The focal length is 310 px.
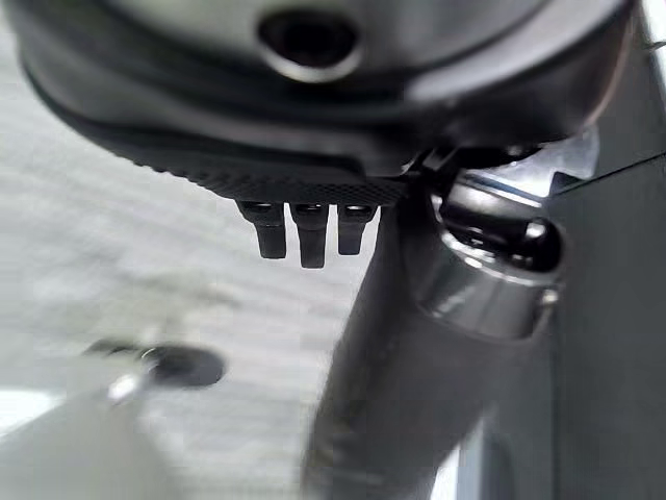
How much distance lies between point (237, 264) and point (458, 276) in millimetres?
596

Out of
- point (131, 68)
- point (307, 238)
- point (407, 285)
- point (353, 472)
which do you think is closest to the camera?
point (131, 68)

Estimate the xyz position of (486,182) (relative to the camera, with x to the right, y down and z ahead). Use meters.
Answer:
(0.029, -0.017, 0.068)

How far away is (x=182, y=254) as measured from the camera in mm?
568

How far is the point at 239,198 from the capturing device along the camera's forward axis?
0.277ft

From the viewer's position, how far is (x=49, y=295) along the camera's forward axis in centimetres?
47.6

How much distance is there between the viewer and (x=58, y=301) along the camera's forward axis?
0.480m

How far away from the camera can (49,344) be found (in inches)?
18.38

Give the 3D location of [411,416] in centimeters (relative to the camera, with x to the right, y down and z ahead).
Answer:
(1.5, 3.7, 7.7)

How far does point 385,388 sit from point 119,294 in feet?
1.902

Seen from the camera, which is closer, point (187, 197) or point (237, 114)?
point (237, 114)

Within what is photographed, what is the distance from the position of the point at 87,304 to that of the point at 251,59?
602 mm

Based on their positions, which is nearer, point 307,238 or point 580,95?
point 580,95

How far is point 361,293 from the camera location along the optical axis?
0.083m

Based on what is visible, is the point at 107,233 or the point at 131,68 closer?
the point at 131,68

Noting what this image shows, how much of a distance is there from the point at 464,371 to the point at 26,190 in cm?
68.0

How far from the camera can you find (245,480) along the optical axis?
563 millimetres

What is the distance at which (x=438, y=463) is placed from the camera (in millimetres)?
83

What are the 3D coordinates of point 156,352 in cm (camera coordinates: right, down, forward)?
(-31.7, 14.8, 52.8)

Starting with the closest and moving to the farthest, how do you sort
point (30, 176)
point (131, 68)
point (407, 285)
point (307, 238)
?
1. point (131, 68)
2. point (407, 285)
3. point (307, 238)
4. point (30, 176)

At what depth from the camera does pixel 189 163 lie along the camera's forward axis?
6.3cm

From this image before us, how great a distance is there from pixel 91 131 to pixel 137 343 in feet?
1.868

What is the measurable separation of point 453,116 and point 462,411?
0.063 metres
